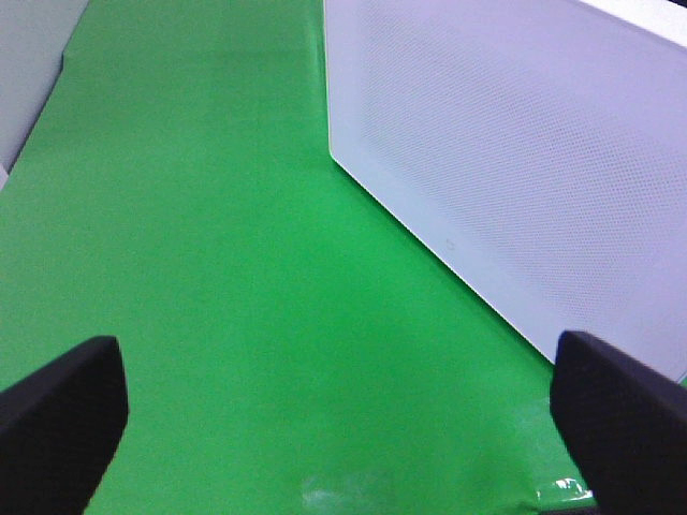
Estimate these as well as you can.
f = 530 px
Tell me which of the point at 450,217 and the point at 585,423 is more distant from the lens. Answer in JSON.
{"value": "point at 450,217"}

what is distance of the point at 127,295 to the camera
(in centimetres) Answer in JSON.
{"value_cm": 43.9}

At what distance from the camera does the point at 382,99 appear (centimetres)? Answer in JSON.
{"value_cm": 41.7}

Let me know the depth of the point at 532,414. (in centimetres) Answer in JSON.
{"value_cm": 36.2}

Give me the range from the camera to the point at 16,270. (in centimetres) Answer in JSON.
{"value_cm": 46.2}

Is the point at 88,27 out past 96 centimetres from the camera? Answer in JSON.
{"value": false}

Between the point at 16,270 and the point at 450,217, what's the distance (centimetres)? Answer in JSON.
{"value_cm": 37.1}

